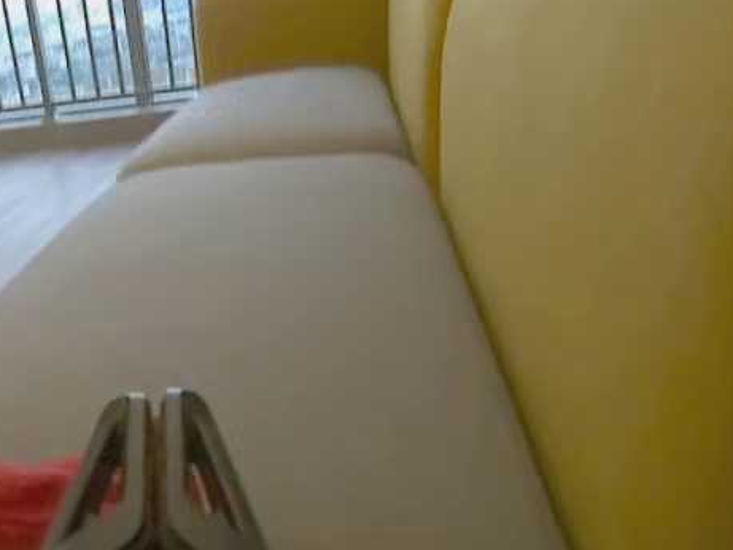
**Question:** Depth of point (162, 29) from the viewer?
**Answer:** 3.250 m.

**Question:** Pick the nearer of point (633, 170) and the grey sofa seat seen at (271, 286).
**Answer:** Point (633, 170).

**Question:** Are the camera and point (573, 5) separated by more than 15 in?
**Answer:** Yes.

